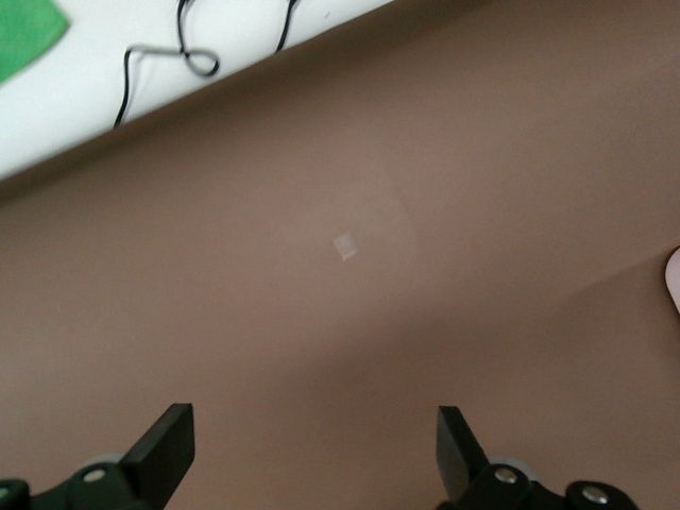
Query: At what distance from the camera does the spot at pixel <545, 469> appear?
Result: About 516 mm from the camera.
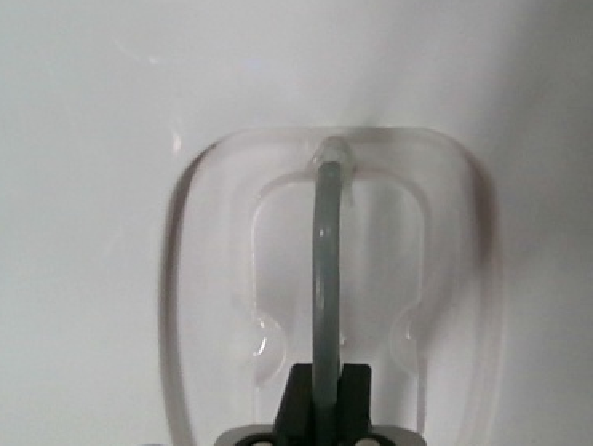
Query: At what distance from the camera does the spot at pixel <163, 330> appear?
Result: About 207 mm from the camera.
